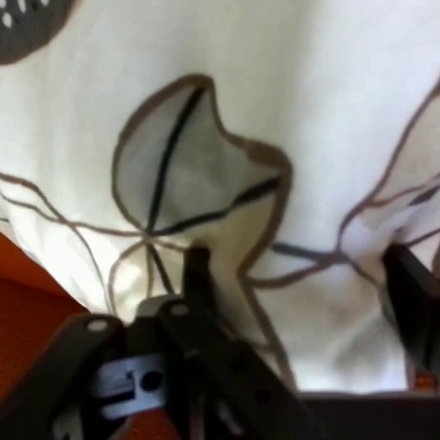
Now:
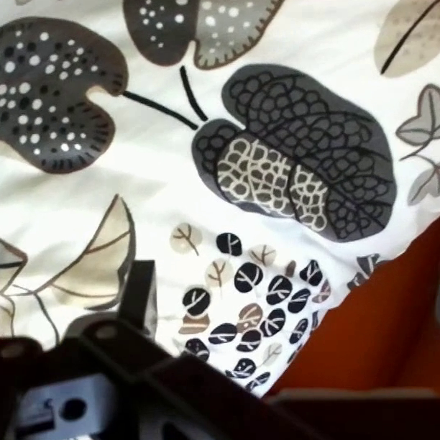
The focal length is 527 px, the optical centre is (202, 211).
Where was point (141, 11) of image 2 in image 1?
out of view
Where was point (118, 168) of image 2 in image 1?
out of view
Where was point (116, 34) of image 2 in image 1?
out of view
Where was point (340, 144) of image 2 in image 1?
out of view
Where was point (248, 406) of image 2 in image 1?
on the gripper
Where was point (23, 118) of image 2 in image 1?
out of view
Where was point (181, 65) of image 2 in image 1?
out of view
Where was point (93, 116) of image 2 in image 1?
out of view
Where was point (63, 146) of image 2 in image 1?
out of view
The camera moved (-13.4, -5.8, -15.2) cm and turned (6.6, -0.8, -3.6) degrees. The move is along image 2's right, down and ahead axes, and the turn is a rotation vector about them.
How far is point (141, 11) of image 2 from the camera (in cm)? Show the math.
Match in image 1: out of view, so can't triangulate
Estimated depth ≈ 32.4 cm
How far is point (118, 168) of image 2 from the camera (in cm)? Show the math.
Match in image 1: out of view, so can't triangulate
Estimated depth ≈ 32.2 cm
